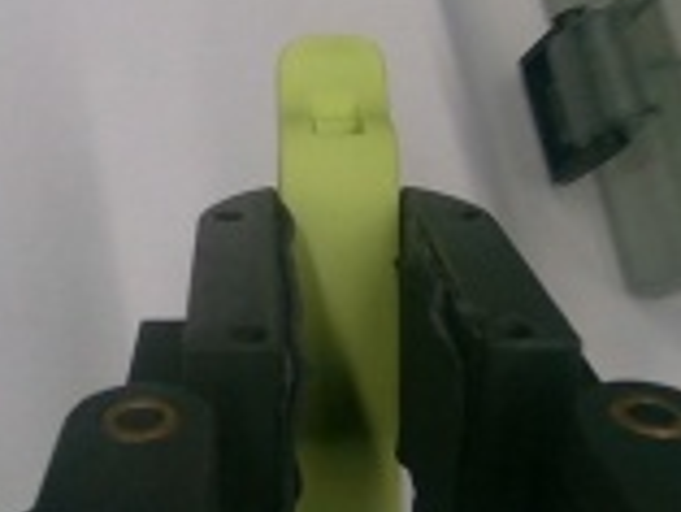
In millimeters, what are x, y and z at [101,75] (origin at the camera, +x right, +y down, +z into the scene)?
(-47, -36, 182)

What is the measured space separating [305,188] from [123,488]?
3.9 cm

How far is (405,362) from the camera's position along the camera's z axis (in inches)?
3.51

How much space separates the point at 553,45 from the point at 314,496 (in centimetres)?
11.1

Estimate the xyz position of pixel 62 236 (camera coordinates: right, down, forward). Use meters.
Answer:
(-0.053, -0.004, 0.175)

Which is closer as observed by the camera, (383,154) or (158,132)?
(383,154)

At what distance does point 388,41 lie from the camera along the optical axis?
7.61 inches

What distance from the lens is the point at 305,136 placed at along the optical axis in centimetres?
9.1

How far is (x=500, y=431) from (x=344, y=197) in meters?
0.03

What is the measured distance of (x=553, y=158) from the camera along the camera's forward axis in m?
0.19

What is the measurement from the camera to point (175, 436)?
6.6 cm

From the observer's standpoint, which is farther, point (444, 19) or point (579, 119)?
point (444, 19)

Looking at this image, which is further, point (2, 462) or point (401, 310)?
point (2, 462)

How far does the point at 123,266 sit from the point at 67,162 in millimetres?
23

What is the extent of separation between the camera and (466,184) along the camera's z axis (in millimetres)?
190

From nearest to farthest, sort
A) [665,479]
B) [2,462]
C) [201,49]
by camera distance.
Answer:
[665,479] → [2,462] → [201,49]

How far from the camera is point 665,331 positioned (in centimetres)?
19.1

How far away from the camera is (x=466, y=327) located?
0.07 metres

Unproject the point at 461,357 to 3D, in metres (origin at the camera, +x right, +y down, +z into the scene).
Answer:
(0.009, 0.008, 0.076)

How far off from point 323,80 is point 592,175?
0.372 ft

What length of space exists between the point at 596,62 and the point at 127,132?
0.287 ft

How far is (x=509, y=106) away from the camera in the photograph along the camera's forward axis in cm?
19.5

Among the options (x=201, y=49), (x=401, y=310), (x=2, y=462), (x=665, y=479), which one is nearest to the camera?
(x=665, y=479)
